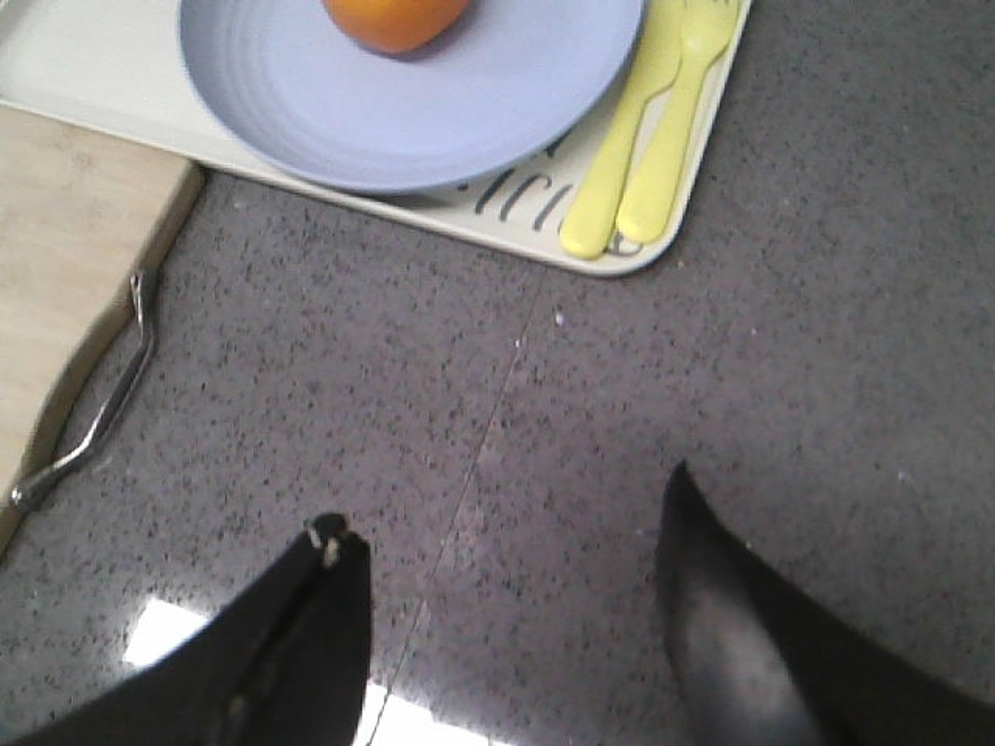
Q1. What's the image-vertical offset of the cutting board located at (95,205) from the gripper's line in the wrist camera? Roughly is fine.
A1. 0.01 metres up

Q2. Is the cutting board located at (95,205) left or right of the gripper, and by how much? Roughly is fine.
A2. 0.19 metres to the left

